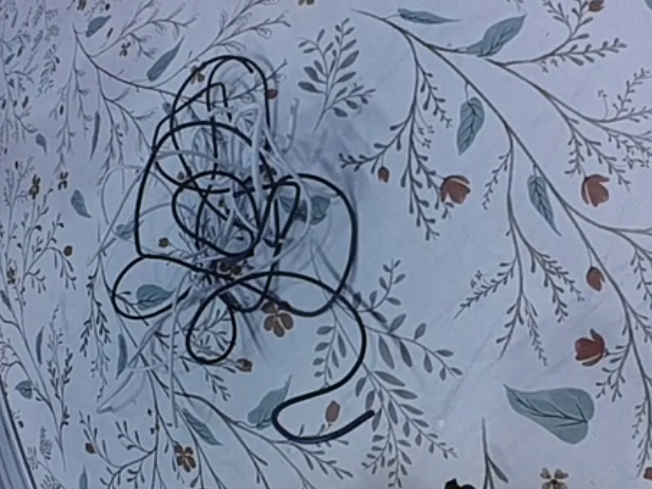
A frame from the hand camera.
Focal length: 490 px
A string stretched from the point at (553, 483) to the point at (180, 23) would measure 30.8 cm.
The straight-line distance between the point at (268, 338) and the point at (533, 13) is 18.0 cm.
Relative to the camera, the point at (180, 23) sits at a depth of 27.5 cm.
